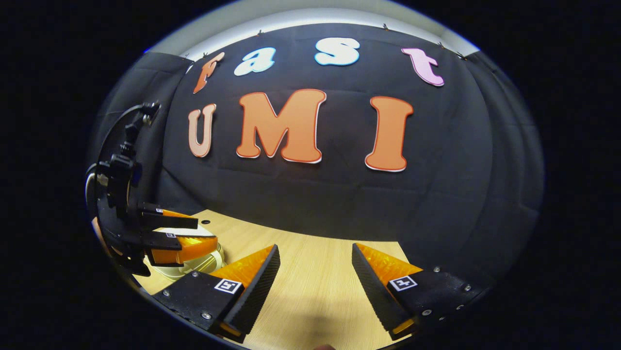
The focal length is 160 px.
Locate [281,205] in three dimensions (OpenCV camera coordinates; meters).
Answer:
(-0.130, 0.123, 0.639)

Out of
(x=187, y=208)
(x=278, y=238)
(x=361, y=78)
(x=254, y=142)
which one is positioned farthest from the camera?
(x=187, y=208)

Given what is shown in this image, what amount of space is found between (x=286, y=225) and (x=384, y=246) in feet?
1.506

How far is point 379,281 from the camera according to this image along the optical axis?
0.074 meters

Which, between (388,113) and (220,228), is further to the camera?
(220,228)

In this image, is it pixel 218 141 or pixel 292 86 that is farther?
pixel 218 141

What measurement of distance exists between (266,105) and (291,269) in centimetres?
68.0

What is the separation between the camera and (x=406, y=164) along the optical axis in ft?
1.568

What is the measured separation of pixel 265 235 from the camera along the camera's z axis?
645 millimetres

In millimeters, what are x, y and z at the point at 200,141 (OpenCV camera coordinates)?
(-580, -222, 630)

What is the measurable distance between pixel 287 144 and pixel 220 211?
0.587 m

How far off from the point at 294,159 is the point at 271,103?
10.31 inches

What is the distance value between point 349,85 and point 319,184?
43.0cm

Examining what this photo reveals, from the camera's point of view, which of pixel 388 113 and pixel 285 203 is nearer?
pixel 388 113

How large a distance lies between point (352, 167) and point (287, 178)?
24.4cm

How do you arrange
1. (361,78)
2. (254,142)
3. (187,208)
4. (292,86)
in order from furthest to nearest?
(187,208) → (254,142) → (292,86) → (361,78)

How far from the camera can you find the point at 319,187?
1.889 ft

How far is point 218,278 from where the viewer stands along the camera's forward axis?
6.6cm

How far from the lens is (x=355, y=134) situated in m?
0.489

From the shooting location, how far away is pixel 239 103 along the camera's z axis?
0.539 meters

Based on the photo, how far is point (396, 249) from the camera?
0.555 metres

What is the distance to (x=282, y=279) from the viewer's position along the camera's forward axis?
15.49 inches

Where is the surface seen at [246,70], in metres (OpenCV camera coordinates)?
(-0.310, -0.582, 0.504)
